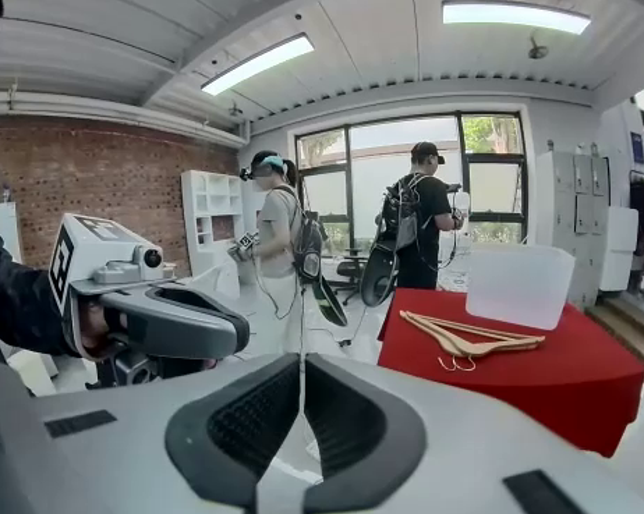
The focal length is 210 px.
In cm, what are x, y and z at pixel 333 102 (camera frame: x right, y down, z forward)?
(21.7, -238.2, 281.6)

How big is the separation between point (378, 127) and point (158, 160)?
11.311ft

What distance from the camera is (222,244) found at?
137.20 inches

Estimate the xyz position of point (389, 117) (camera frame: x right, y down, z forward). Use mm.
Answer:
(1113, -2212, 2946)

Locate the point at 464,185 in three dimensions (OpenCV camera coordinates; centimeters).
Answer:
(212.5, -102.8, 273.9)

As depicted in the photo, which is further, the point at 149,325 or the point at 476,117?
the point at 476,117

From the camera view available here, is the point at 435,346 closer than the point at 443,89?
Yes

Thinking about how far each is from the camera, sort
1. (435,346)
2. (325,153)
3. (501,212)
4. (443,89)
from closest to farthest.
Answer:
(435,346)
(443,89)
(501,212)
(325,153)

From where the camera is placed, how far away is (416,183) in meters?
1.345

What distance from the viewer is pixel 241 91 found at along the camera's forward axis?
233.8cm

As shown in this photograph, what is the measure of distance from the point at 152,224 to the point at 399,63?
386.6 centimetres

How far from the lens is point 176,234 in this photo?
2786 mm

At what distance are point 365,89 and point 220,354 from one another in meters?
3.598

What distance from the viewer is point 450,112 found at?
2554mm

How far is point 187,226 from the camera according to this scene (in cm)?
285.0

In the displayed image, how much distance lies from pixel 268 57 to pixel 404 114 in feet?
7.602

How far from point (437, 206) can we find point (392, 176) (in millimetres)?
2153

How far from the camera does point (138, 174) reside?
2.144m

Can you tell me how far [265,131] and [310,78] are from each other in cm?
153.8

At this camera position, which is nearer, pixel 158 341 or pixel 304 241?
pixel 158 341

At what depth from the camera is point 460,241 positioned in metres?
2.352

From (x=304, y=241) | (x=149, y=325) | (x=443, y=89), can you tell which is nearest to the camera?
(x=149, y=325)

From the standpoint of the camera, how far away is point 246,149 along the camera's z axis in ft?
12.237
